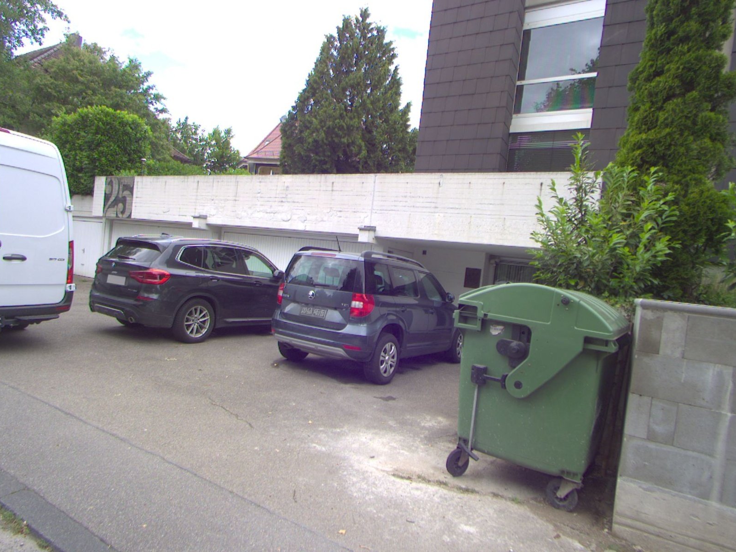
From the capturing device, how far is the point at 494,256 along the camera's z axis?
37.3 ft

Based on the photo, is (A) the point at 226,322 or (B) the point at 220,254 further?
(B) the point at 220,254

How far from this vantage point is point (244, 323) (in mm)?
8097

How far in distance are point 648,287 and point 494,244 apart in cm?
445

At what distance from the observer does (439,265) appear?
11.6m

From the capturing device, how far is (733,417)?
2.59 meters

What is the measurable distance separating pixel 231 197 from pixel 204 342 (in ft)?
19.0

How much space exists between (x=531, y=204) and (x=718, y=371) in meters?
6.12

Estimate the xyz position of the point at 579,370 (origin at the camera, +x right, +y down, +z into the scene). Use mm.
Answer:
(1356, 584, 2953)

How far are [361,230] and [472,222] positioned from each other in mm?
2344

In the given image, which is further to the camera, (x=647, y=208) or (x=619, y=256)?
(x=619, y=256)

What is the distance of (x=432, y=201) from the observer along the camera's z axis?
932 cm

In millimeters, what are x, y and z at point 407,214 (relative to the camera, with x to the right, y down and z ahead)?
(820, -1246, 9597)

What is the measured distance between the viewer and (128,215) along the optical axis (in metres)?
14.4

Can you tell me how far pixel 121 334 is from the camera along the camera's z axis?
7.27 meters

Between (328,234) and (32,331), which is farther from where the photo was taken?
(328,234)

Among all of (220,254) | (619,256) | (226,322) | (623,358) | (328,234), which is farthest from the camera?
(328,234)

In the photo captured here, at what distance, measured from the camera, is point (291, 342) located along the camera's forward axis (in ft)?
19.7

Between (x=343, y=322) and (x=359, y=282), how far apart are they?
0.52 m

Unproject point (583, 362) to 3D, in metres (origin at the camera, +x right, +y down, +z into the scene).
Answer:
(1.38, 0.53, 2.94)

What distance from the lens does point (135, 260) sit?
22.3 ft

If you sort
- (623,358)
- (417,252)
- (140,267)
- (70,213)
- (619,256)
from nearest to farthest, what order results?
(623,358) → (619,256) → (70,213) → (140,267) → (417,252)

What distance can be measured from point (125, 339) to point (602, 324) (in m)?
6.63
